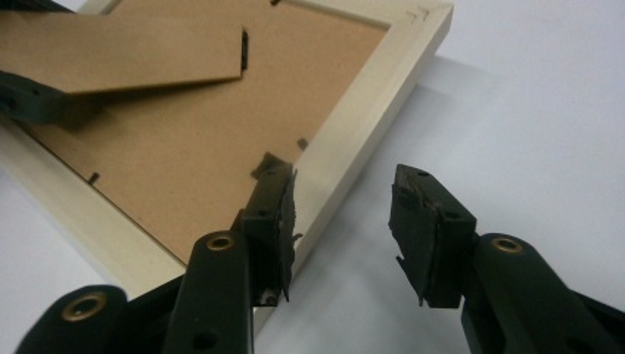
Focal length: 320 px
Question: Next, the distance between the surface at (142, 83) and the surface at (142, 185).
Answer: 0.055m

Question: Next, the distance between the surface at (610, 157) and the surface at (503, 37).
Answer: 0.103m

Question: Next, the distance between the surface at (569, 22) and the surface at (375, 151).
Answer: 0.168m

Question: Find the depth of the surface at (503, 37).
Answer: 0.214m

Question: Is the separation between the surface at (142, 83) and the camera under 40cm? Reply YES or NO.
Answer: YES

